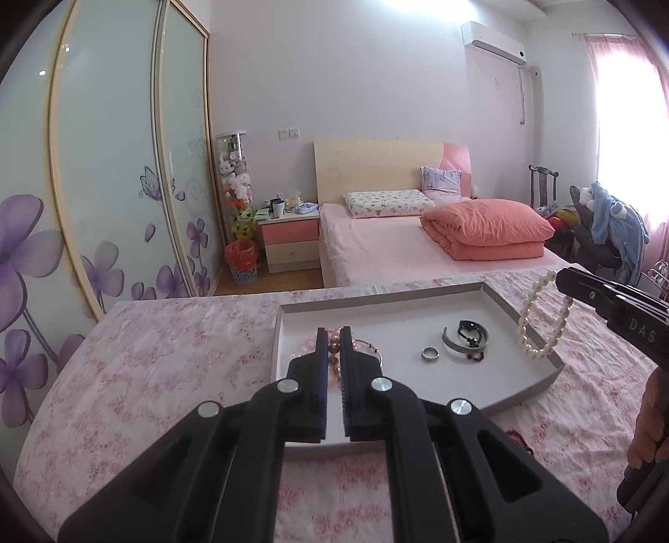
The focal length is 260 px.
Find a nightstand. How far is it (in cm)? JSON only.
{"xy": [291, 236], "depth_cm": 196.6}
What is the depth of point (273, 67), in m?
1.617
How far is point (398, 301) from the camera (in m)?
0.368
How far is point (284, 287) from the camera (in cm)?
188.5
